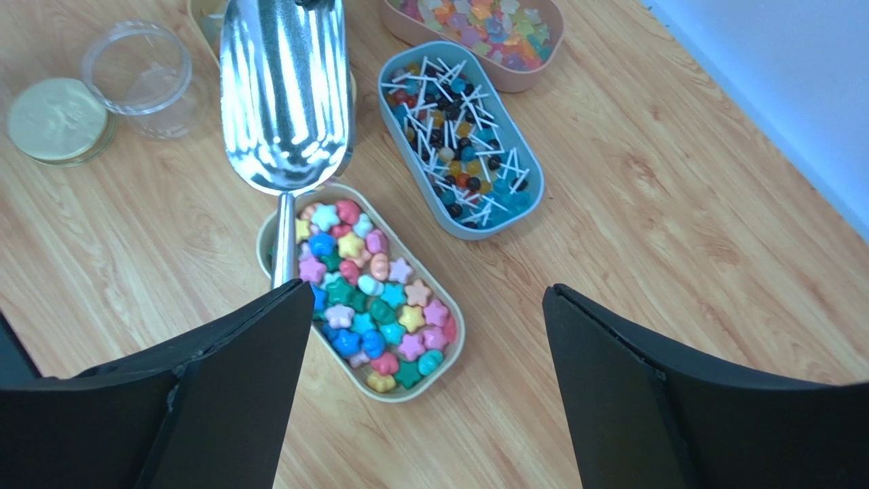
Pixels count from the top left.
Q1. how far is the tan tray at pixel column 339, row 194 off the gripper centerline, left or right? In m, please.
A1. Estimate: 0.083 meters to the left.

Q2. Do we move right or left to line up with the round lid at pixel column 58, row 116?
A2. Looks like left.

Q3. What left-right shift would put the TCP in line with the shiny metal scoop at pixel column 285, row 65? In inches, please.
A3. 2.5 inches to the left or so.

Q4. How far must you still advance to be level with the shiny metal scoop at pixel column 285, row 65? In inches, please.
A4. About 4.1 inches, forward only.

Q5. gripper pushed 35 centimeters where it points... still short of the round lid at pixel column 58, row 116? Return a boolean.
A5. False

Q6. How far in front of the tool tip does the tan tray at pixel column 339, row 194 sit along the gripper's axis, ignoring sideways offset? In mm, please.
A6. Looks like 213 millimeters.

